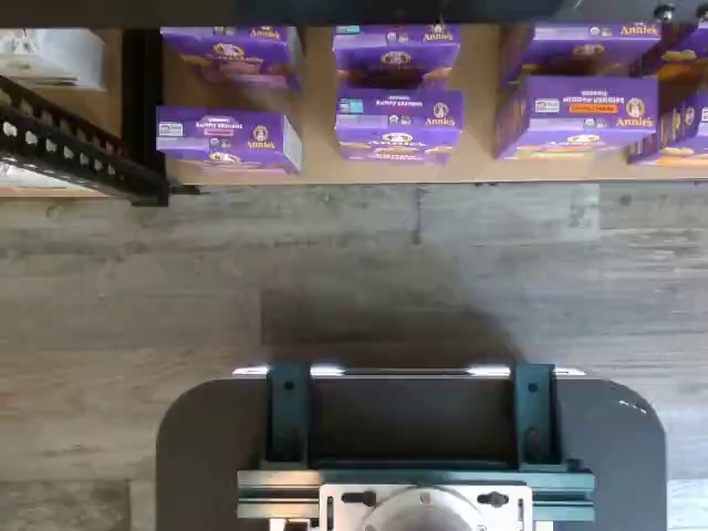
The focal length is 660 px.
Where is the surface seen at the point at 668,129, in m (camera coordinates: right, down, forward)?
(0.367, -0.177, 0.808)

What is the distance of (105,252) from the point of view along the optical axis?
101.9 cm

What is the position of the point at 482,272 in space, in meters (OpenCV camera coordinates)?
(0.180, -0.007, 1.002)

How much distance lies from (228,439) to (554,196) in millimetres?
603

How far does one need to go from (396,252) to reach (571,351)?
299 millimetres

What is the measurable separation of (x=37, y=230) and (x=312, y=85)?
1.565ft

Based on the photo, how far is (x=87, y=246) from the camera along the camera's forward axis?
1020 mm

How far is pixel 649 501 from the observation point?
664 millimetres

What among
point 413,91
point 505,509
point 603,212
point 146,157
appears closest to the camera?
point 505,509

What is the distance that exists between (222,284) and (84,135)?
347mm

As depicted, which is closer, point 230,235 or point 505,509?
point 505,509

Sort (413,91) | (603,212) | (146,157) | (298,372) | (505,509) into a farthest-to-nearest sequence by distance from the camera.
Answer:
(603,212)
(146,157)
(413,91)
(298,372)
(505,509)

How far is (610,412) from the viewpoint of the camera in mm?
665

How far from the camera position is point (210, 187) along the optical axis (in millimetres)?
1014

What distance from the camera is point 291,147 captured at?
811mm

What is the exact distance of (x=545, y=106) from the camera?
28.33 inches

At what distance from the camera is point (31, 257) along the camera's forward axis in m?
1.024

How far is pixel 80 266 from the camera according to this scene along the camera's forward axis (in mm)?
1021

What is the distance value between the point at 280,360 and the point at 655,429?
1.779ft

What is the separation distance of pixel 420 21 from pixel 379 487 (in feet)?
1.349

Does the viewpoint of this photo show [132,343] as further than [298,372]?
Yes

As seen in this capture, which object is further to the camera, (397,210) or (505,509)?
(397,210)

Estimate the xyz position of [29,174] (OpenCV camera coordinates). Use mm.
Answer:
(-397, -123, 799)
